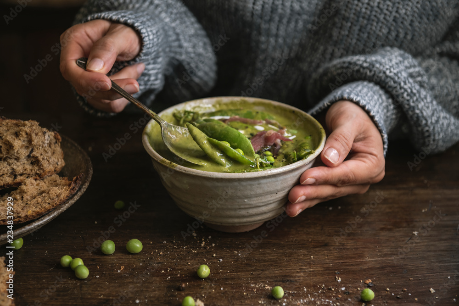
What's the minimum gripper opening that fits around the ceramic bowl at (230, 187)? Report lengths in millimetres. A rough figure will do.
127 mm
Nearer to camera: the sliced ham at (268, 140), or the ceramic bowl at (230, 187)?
the ceramic bowl
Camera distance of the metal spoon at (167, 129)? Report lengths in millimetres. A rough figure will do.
429 mm
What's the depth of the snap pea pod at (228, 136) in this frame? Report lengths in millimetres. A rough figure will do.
419 mm
